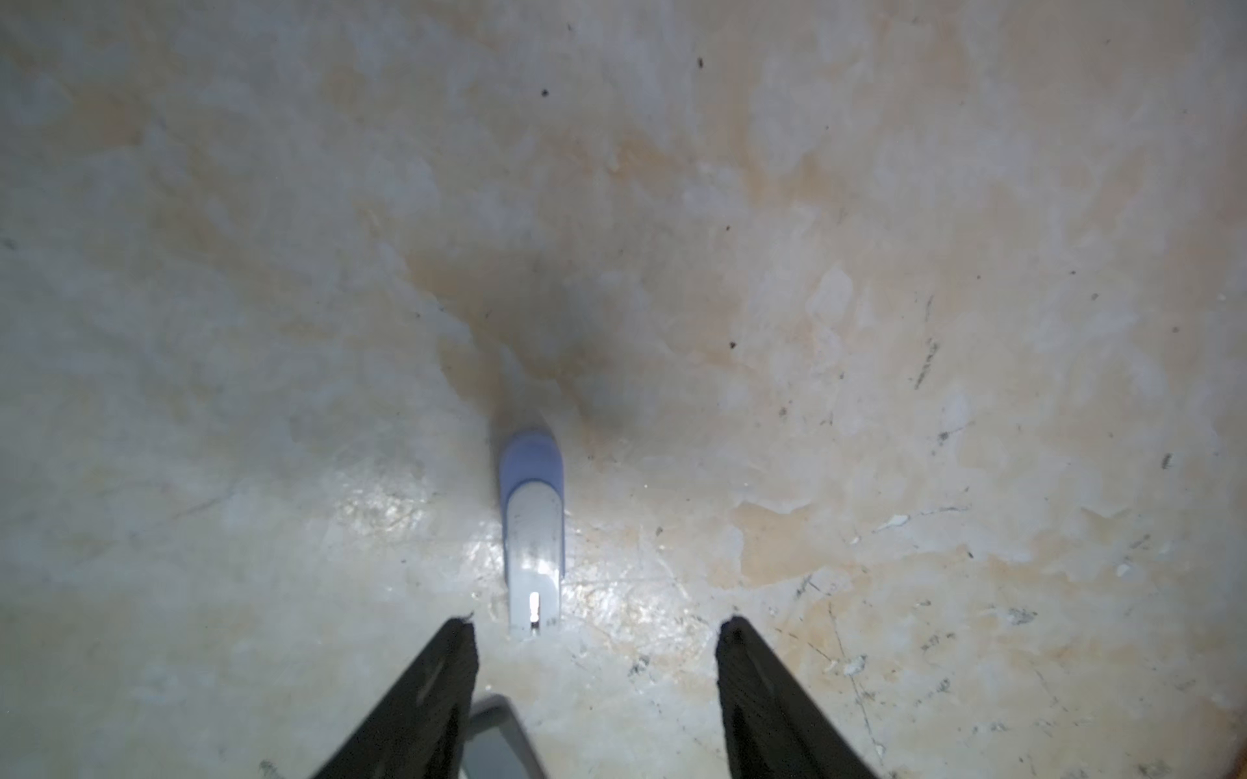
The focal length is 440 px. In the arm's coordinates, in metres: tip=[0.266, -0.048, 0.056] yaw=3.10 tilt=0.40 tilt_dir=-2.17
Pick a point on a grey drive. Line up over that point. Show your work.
Grey drive: at (496, 741)
Where the gripper would land: (578, 542)
Gap right in the picture ≈ -0.028 m
Gap up in the picture ≈ -0.060 m
Picture right, in the arm's axes = (cos(yaw), sin(yaw)) = (cos(3.10), sin(3.10)) = (-0.999, 0.042)
Picture up, in the arm's axes = (-sin(yaw), cos(yaw)) = (-0.042, -0.999)
Move = gap right × picture right + gap up × picture up = -0.028 × (-0.999, 0.042) + (-0.060) × (-0.042, -0.999) = (0.030, 0.059) m
Target = tip + move = (0.266, -0.048) + (0.030, 0.059) = (0.296, 0.011) m
Distance to move = √(0.030² + 0.059²) = 0.066 m
Lined up to begin with (within 0.02 m)? 0.066 ≥ 0.02, so no
